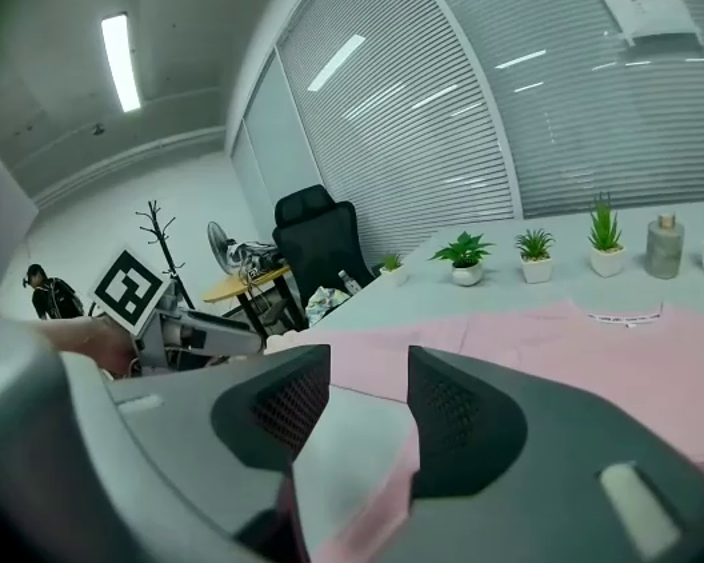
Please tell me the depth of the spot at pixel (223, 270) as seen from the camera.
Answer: 268.0 centimetres
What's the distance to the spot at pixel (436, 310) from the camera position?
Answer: 34.2 centimetres
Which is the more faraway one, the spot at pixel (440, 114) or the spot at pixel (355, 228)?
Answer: the spot at pixel (355, 228)
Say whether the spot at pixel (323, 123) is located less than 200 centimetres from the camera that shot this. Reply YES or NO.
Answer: YES
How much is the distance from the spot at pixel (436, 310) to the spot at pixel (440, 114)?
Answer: 74.0 centimetres
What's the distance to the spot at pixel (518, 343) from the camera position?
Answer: 20.5 centimetres
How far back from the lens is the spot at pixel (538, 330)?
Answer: 20.3 centimetres
